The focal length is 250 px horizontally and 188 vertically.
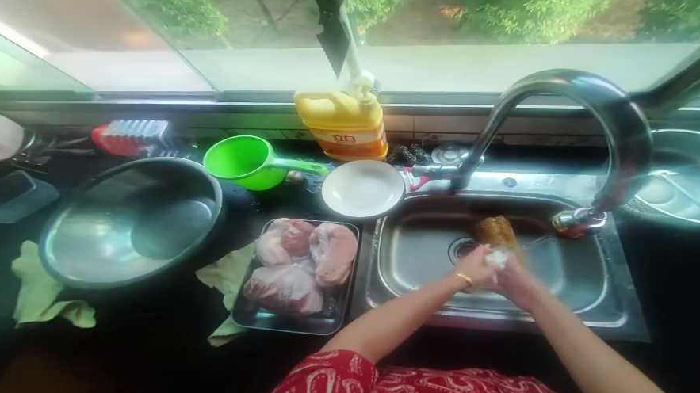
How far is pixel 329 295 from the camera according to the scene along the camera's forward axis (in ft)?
1.570

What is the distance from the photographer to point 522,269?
38.1 cm

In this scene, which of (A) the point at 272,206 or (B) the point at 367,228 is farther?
(A) the point at 272,206

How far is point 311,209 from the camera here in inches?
23.56

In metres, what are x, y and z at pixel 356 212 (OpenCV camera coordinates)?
(0.014, 0.043, 0.510)

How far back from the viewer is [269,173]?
1.854 feet

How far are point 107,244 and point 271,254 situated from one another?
39.2cm

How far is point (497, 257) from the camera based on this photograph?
1.457 feet

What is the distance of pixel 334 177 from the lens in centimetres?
52.4

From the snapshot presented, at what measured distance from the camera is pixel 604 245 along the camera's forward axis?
409 mm

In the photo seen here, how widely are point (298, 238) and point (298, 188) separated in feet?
0.578

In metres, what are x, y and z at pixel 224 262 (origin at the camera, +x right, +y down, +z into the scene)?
(-0.257, 0.184, 0.560)

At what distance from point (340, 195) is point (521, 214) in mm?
489

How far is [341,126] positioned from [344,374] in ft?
1.529

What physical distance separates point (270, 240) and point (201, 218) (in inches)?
11.02

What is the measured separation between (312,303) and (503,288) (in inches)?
13.89

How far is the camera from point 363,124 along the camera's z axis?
45.9 cm

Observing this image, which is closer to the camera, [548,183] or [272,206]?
[548,183]

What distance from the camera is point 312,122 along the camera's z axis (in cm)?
48.7

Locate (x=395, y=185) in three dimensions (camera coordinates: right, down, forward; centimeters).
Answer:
(9.5, -3.0, 51.2)
